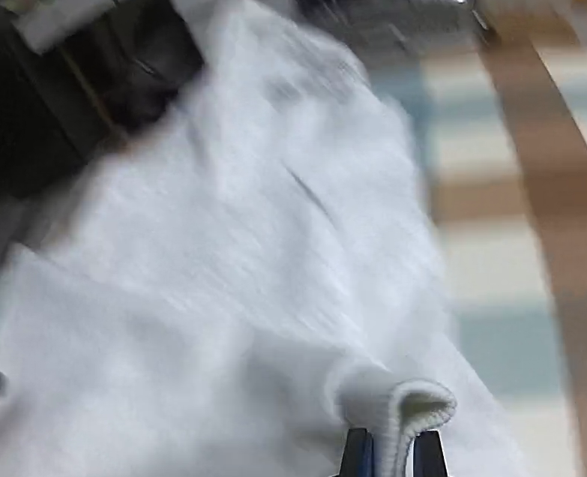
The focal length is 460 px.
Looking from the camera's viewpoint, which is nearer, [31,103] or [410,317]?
[410,317]

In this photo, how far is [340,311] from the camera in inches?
9.52

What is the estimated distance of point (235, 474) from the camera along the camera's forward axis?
0.632 feet

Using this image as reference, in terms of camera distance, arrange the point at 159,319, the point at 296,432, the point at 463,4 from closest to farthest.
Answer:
1. the point at 296,432
2. the point at 159,319
3. the point at 463,4

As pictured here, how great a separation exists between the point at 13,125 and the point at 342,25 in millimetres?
1413

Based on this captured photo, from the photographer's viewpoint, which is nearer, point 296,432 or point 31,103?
point 296,432

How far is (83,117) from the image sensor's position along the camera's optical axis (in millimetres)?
1673

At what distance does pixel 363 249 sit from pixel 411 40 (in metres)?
0.98

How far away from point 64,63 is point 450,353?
1.83m

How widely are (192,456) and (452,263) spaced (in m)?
0.18

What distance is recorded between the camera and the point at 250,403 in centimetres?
21.2

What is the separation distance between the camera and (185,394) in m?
0.23

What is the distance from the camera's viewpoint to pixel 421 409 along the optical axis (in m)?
0.13

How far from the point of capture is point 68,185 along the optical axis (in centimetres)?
182.3

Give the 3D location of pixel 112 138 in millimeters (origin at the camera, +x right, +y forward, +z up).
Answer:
(-770, 1812, 436)

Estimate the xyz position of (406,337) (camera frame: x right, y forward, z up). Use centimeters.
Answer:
(5.8, 23.0, -5.1)

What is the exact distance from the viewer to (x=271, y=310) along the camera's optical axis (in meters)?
0.25
